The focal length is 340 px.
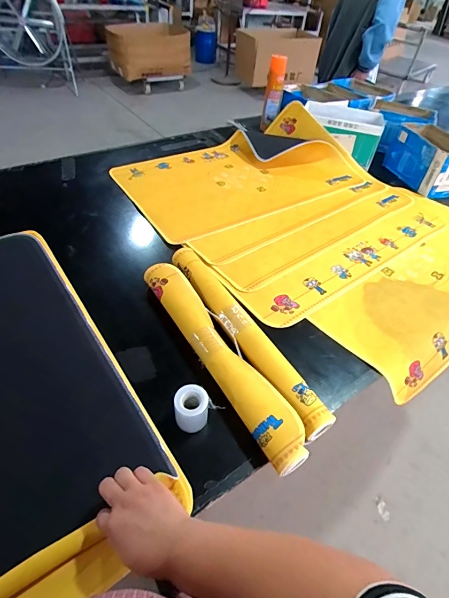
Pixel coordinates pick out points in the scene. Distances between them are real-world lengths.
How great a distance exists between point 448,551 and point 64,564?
1.403m

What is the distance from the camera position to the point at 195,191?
3.582 feet

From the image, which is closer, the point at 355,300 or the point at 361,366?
the point at 361,366

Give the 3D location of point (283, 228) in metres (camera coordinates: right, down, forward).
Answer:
(0.172, -0.206, 1.002)

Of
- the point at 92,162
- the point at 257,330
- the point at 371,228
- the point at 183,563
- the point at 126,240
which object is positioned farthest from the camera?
the point at 92,162

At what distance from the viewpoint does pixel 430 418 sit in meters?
1.552

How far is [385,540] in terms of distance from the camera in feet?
4.169

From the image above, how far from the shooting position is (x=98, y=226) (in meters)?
0.929

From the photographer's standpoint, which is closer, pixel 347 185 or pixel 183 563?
pixel 183 563

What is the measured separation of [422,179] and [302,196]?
46.3 centimetres

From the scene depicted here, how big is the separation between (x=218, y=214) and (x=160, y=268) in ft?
1.108

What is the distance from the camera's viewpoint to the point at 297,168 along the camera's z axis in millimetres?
1245

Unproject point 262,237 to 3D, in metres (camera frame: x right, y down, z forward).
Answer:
(0.105, -0.173, 0.957)

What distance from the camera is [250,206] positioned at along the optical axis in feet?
3.535

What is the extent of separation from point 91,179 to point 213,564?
109.9cm

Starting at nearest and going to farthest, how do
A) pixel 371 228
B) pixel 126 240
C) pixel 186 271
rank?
pixel 186 271
pixel 126 240
pixel 371 228

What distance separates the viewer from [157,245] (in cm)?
90.2

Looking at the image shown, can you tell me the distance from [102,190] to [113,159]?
20.9 cm

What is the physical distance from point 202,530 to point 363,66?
8.446 feet

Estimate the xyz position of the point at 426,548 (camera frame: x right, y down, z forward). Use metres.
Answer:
(0.736, 0.907, 1.244)

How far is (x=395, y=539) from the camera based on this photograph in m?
1.267

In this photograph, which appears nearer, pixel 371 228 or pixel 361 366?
pixel 361 366

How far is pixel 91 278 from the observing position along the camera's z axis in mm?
811
